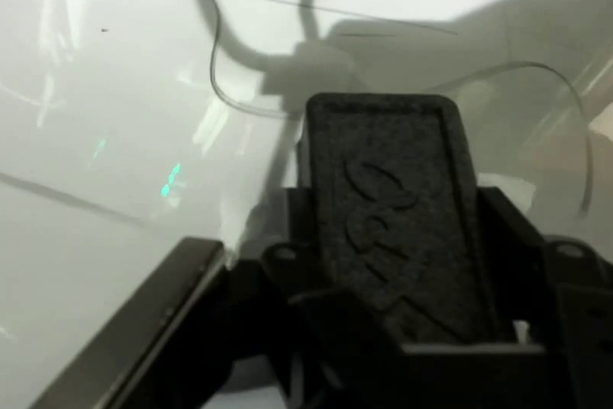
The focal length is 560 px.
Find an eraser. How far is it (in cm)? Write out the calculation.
Position in the image: (391, 197)
Opposite edges: (317, 241), (475, 202)
Span in the image = √((475 − 317)² + (241 − 202)²) = 163 px
Real span ≈ 4.6 cm
Depth = focal length × real span ÷ span in the image = 560 × 4.6 ÷ 163 = 15.8 cm
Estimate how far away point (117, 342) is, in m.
0.094
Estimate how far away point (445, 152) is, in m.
0.166
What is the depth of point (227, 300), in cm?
11.5
